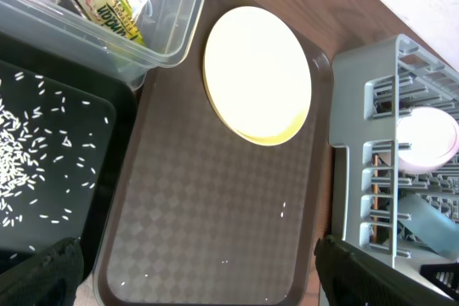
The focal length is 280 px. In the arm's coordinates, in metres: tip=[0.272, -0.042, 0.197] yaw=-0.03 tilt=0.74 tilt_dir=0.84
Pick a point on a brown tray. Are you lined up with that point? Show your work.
Brown tray: at (201, 246)
Going straight down, the gripper lands at: (91, 203)
Offset right in the image ≈ 0.127 m
Offset up in the image ≈ -0.056 m
Image right, in the arm's axes = (cos(yaw), sin(yaw)) = (cos(-0.03), sin(-0.03)) = (1.000, -0.030)
Image up, in the arm's axes = (-sin(yaw), cos(yaw)) = (0.030, 1.000)
Move = offset right × image right + offset up × image up = 0.127 × (1.000, -0.030) + (-0.056) × (0.030, 1.000) = (0.125, -0.060) m
Goal = tip + move = (0.272, -0.042) + (0.125, -0.060) = (0.397, -0.102) m
Distance to move = √(0.125² + (-0.060)²) = 0.139 m
Lined up (within 0.02 m)? 0.139 ≥ 0.02, so no
